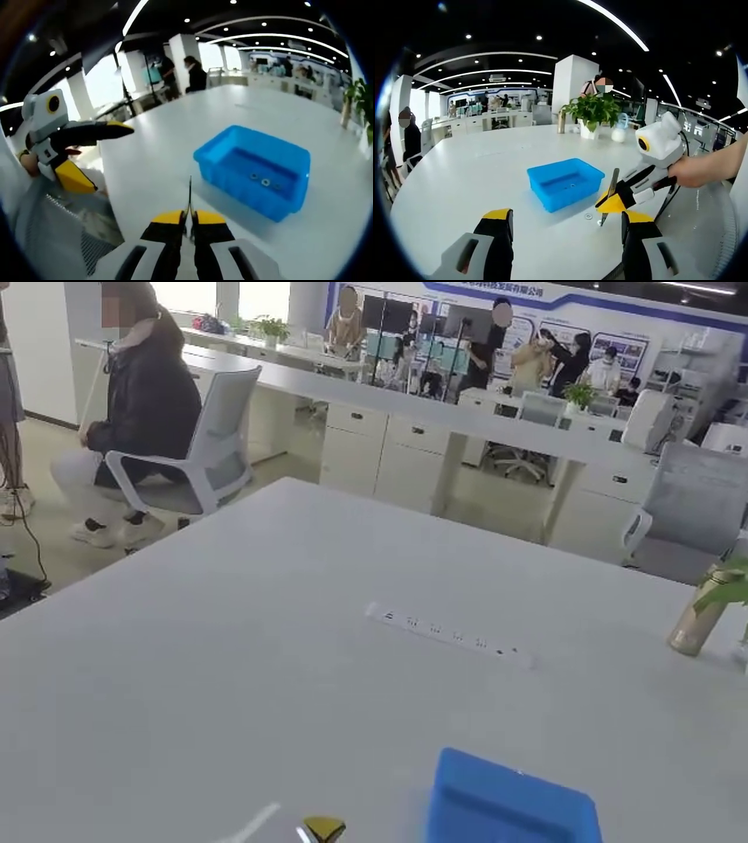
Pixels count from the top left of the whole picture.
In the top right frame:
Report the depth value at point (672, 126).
The depth is 5.0 in.
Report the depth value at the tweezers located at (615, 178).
The depth is 7.5 in.
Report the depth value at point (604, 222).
The depth is 8.6 in.
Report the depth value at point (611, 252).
The depth is 5.9 in.
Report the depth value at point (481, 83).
The depth is 145.9 in.
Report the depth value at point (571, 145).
The depth is 26.3 in.
